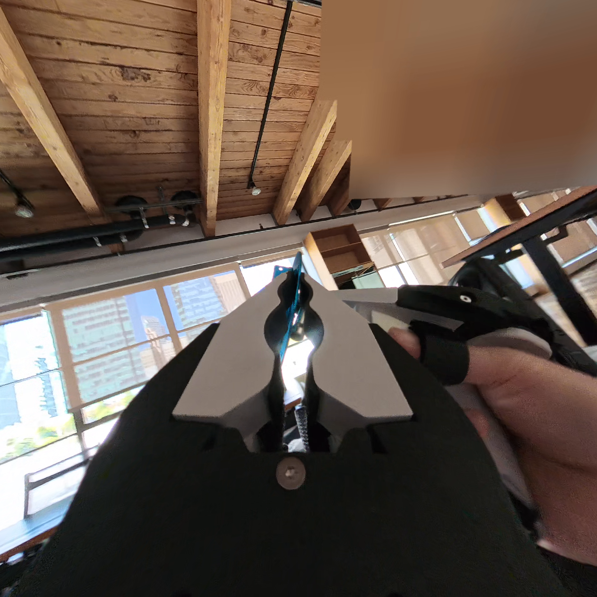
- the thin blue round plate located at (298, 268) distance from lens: 0.14 meters.
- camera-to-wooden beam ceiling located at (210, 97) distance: 2.02 meters.
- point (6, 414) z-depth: 2.80 meters.
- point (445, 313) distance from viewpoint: 0.15 meters.
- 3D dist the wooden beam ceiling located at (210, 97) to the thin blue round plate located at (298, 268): 2.57 meters.
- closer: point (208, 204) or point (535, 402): Point (535, 402).
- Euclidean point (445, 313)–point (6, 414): 4.46 meters.
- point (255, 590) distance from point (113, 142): 3.24 meters.
